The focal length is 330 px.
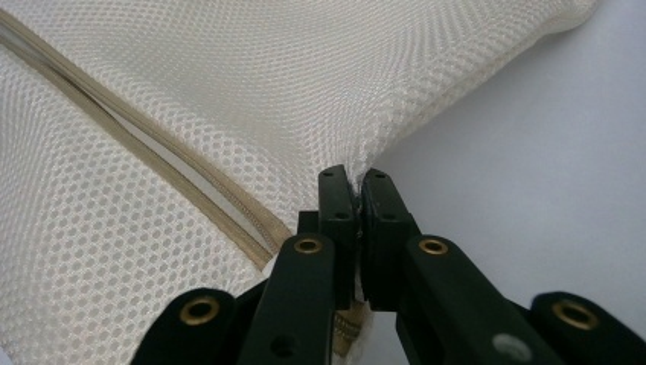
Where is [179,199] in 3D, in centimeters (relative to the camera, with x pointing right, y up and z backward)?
(-6.0, -0.8, -13.9)

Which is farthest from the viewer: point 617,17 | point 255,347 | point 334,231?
point 617,17

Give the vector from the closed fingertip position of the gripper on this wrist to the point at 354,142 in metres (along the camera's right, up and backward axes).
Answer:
(0.003, 0.021, -0.010)

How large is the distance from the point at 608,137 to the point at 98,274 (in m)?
0.23

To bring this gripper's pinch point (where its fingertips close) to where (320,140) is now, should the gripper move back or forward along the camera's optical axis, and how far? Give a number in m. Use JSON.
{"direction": "forward", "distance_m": 0.041}

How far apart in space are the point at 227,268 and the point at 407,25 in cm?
16.5

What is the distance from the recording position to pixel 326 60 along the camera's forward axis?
7.80 inches

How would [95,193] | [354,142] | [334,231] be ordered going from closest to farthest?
[334,231] < [354,142] < [95,193]

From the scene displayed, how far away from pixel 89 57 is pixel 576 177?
26.4 centimetres

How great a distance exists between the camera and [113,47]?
19.7 centimetres

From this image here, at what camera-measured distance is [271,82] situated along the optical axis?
0.623ft

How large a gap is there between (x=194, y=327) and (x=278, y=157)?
92 mm

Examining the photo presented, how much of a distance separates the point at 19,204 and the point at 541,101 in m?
0.27

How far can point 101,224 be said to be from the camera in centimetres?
14.2

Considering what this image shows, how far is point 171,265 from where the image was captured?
0.410 feet

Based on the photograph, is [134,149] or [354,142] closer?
[354,142]

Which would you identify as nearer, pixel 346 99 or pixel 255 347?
pixel 255 347

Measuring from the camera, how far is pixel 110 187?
0.15 metres

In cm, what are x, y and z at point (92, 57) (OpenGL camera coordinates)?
(-13.4, 7.3, -19.1)

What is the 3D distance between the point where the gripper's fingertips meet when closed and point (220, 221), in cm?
5.2

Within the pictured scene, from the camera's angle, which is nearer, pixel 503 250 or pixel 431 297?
pixel 431 297

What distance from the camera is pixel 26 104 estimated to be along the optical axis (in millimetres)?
186

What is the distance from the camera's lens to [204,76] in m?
0.19

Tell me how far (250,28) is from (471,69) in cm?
14.7

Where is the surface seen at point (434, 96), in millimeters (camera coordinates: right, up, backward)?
(44, 33, -129)

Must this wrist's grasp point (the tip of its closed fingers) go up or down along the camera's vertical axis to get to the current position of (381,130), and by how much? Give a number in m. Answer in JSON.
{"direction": "up", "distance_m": 0.025}

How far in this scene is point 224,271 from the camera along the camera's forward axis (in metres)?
0.12
